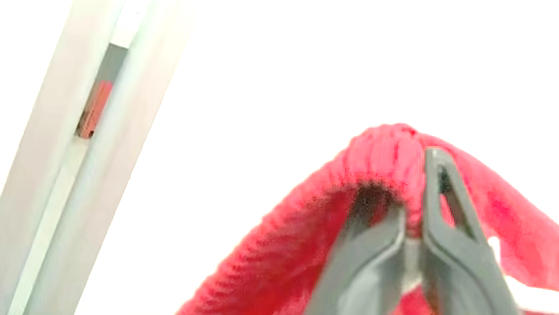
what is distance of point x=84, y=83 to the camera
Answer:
16.2 in
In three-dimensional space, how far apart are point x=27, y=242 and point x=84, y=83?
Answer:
5.4 in
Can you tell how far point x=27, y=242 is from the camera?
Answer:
17.5 in
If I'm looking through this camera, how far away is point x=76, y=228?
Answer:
18.0 in
